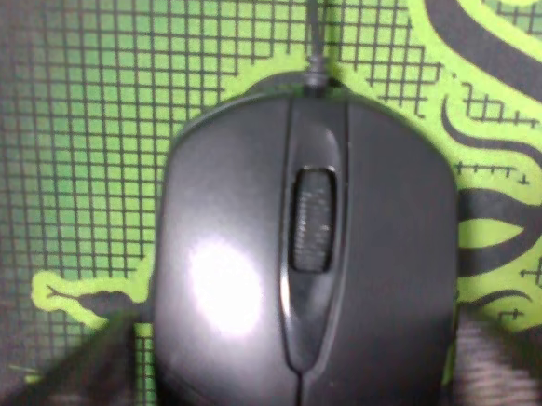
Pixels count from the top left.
### Depth reading at pixel 173,57 in centimeters? Write numbers in words.
Twelve centimetres

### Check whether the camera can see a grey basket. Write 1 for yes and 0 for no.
0

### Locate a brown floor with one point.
Not visible

### Find a mouse and give the pixel.
302,277

